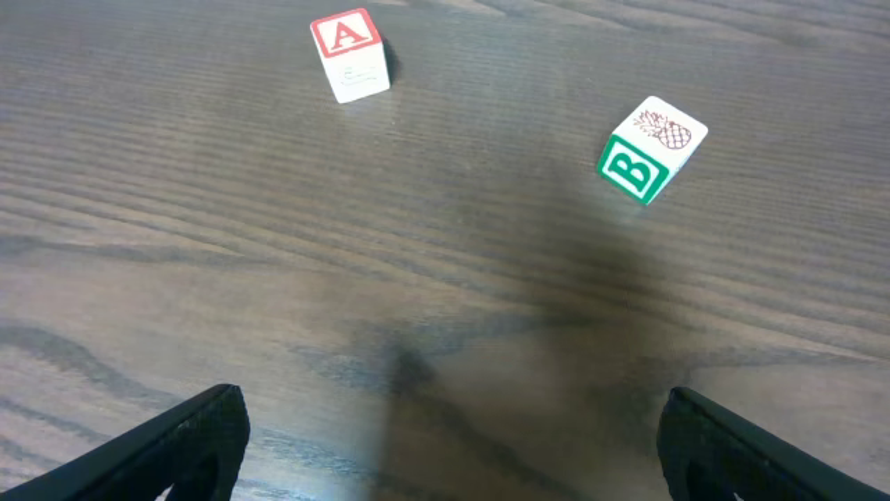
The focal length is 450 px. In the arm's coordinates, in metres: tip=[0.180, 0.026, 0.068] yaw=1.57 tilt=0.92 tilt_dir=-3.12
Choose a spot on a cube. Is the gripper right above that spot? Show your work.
Cube: at (657, 138)
Where the gripper would land: (449, 439)
Error right in the picture ≈ 0.087 m
Error up in the picture ≈ 0.118 m
Picture right, in the arm's axes = (cos(yaw), sin(yaw)) = (cos(1.57), sin(1.57)) = (0.001, 1.000)
Picture up, in the arm's axes = (-sin(yaw), cos(yaw)) = (-1.000, 0.001)
Move = error right × picture right + error up × picture up = 0.087 × (0.001, 1.000) + 0.118 × (-1.000, 0.001) = (-0.118, 0.087) m
Goal = tip + move = (0.180, 0.026) + (-0.118, 0.087) = (0.062, 0.113) m
Distance to move = √((-0.118)² + 0.087²) = 0.147 m
Lined up (within 0.02 m)? 0.147 ≥ 0.02, so no
